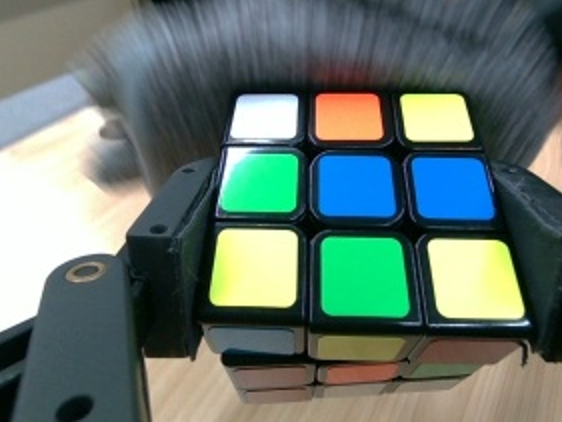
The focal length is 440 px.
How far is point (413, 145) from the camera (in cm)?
9.4
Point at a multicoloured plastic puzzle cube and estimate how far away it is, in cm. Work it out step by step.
Pixel: (361, 301)
Edges: (206, 250), (506, 238)
Apparent size = √((506 − 206)² + (250 − 238)²) = 300 px
Actual size ≈ 5.5 cm
Depth = focal length × actual size ÷ apparent size = 440 × 5.5 ÷ 300 = 8.1 cm
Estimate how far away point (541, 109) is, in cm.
12.7
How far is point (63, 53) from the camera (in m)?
1.571
